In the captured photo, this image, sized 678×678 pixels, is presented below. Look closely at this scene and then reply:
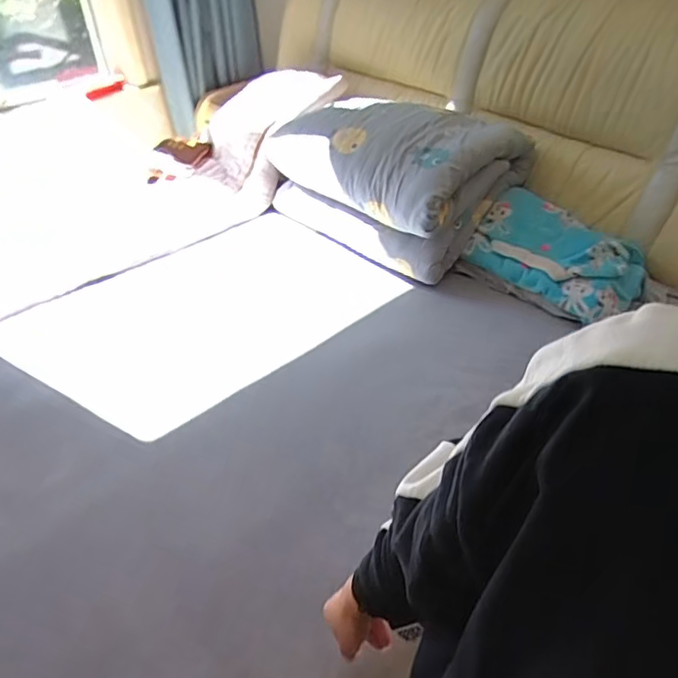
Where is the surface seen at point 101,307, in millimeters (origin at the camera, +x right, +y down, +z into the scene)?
(-691, -92, 1612)

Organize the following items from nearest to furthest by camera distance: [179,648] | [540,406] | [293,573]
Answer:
[540,406] < [179,648] < [293,573]

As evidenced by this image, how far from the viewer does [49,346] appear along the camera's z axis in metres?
1.57

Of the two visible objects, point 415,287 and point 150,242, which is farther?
point 150,242

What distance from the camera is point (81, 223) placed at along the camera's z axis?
215.7 cm

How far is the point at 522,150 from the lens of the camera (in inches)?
57.67

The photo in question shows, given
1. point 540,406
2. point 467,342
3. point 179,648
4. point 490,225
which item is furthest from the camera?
point 490,225

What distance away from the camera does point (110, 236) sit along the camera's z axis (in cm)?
217.3

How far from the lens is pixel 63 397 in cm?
121.2

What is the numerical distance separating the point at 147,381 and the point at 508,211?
1.20 meters

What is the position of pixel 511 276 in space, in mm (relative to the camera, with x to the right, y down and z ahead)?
(450, -163, 1440)

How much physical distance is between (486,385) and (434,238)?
0.41 metres

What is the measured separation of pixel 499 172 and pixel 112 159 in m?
1.39

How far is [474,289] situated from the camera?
4.824ft

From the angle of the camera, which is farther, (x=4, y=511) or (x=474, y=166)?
(x=474, y=166)

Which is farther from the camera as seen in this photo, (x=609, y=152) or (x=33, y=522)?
(x=609, y=152)

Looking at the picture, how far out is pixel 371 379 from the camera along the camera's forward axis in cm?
126.2

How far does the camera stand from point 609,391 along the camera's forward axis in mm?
194

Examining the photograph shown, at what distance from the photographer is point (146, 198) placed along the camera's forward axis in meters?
2.07

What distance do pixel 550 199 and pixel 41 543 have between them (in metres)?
1.44

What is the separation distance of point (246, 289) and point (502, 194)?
2.721 feet

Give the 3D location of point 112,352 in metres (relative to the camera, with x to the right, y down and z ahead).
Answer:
(-0.689, 0.040, 1.681)

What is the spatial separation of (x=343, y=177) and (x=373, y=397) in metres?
0.64
